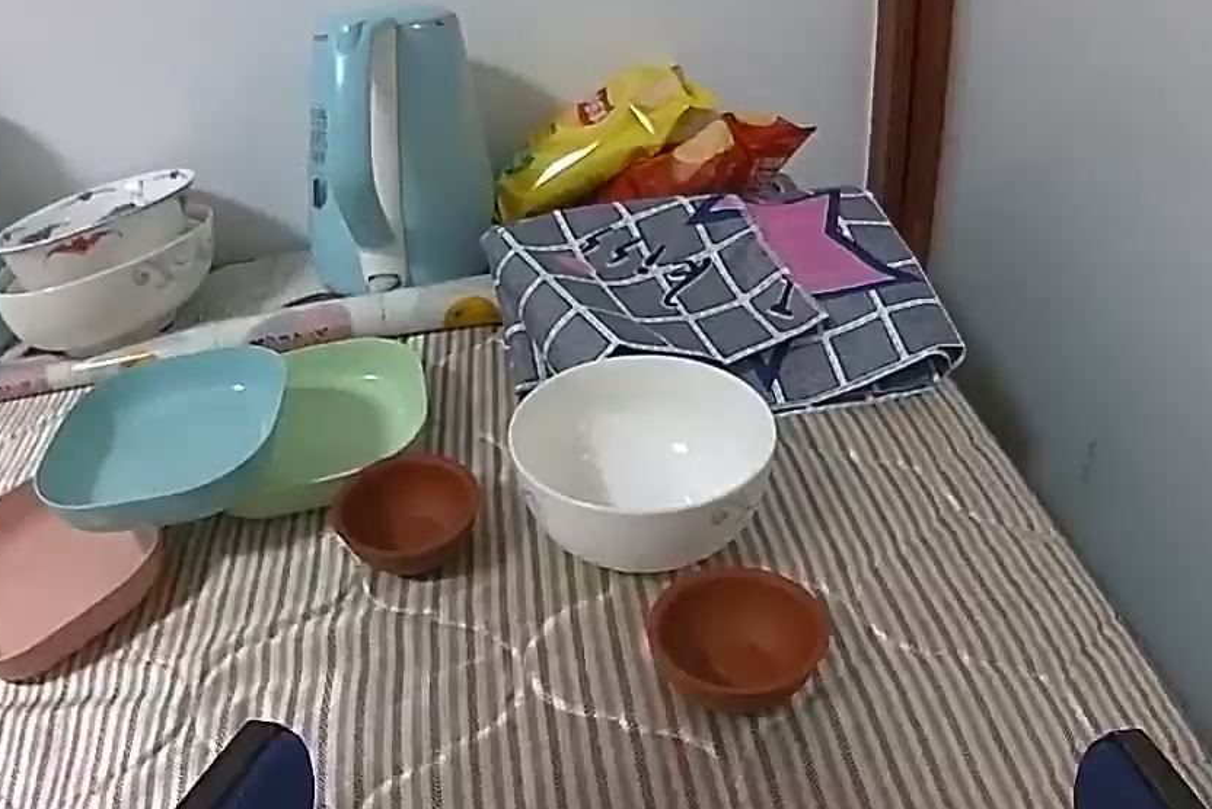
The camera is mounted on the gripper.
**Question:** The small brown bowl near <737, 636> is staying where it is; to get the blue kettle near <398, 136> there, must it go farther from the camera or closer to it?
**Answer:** closer

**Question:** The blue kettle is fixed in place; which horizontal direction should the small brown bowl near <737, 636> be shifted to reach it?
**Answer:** left

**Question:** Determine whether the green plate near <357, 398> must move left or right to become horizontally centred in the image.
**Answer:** right

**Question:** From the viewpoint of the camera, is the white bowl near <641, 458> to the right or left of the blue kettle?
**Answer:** right

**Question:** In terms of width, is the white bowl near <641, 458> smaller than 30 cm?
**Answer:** yes

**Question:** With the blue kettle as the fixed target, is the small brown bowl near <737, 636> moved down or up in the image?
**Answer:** up

